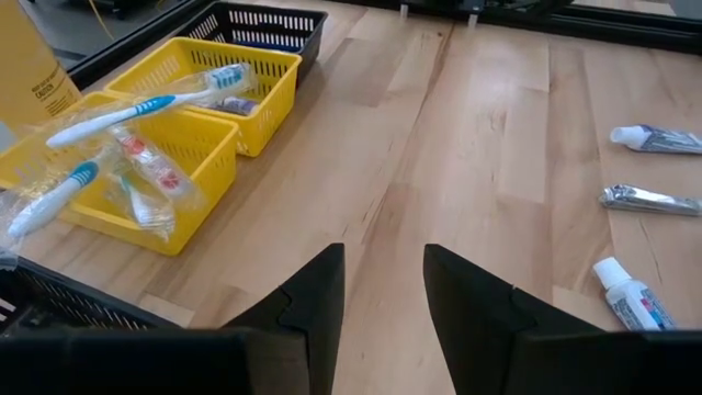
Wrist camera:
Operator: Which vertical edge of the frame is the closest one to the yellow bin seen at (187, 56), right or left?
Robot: left
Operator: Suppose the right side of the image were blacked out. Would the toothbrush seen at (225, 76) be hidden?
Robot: no
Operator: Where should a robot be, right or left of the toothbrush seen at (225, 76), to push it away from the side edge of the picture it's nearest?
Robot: left
